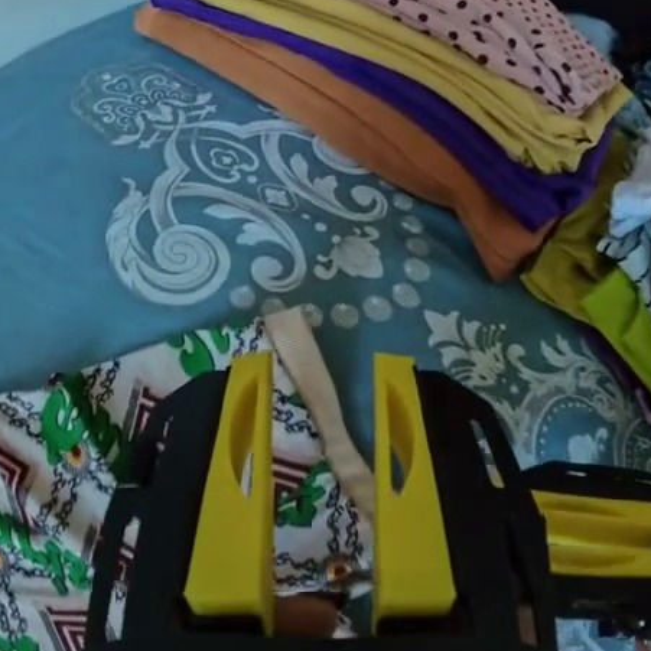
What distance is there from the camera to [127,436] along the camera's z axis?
0.960 ft

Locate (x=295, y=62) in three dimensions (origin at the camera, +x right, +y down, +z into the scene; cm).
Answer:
(-3.0, -27.8, 38.1)

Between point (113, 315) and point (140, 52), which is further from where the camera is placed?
point (140, 52)

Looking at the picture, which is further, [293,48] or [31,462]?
[293,48]

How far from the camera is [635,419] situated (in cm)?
40.3

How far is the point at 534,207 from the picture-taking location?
1.112 feet

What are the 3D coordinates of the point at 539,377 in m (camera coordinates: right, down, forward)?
(0.224, 0.050, 0.389)

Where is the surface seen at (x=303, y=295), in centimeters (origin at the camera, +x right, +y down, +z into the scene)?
(-2.0, -2.8, 37.1)

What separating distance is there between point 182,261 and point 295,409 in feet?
0.556

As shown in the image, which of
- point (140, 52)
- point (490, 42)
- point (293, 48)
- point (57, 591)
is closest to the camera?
point (57, 591)

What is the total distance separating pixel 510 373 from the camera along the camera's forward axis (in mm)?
384

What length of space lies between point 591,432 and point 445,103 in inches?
14.44

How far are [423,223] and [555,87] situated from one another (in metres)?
0.196

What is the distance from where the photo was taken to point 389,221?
1.392 feet

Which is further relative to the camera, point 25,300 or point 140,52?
point 140,52

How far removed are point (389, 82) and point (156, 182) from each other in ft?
0.809

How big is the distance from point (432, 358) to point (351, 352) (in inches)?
3.09

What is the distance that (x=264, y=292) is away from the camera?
0.364 m

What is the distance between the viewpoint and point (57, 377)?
11.60 inches

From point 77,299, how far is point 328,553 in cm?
30.7

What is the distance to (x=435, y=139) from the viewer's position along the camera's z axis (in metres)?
0.349

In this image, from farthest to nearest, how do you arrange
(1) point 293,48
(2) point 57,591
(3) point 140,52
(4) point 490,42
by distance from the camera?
(3) point 140,52
(1) point 293,48
(4) point 490,42
(2) point 57,591

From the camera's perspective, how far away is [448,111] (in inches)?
13.15
